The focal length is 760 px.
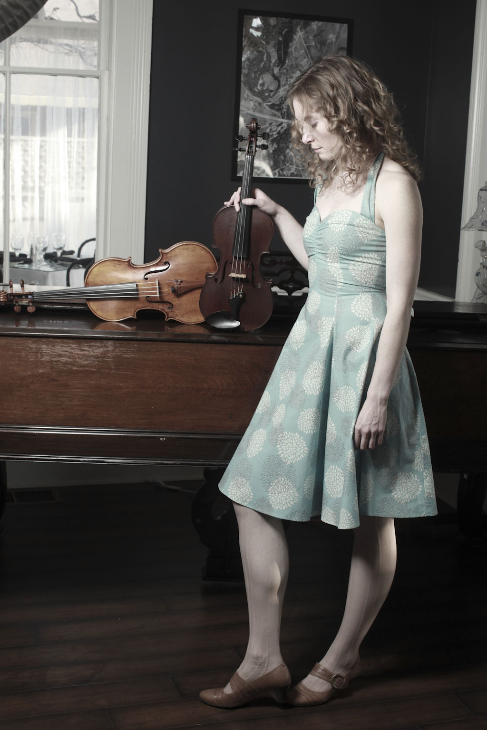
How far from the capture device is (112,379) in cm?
202

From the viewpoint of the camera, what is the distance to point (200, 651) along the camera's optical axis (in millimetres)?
2240

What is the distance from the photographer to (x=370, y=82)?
5.74 ft

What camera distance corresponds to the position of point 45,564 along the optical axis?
278cm

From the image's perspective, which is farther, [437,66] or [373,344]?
[437,66]

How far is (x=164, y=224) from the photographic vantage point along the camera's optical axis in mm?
4055

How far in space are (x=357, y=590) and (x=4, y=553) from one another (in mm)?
1517

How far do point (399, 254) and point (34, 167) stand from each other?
2820 millimetres

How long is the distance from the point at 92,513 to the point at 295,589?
1.09m

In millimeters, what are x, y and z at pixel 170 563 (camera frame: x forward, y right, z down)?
(2838, -270, 742)

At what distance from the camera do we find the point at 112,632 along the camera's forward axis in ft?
7.62

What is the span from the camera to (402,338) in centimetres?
172

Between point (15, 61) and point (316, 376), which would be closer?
point (316, 376)

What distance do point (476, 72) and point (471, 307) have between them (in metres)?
1.58

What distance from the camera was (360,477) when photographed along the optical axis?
6.03ft

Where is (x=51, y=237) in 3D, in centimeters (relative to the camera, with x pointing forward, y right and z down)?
(407, -103, -68)

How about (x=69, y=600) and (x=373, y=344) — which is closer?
(x=373, y=344)

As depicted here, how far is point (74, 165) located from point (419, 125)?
1.90 m

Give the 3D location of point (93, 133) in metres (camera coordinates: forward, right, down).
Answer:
(3.98, -0.78, -1.21)

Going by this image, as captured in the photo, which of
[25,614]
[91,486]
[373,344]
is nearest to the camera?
[373,344]

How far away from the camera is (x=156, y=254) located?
4055 mm

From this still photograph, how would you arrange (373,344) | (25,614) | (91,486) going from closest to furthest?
(373,344), (25,614), (91,486)

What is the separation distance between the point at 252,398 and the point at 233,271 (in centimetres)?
36
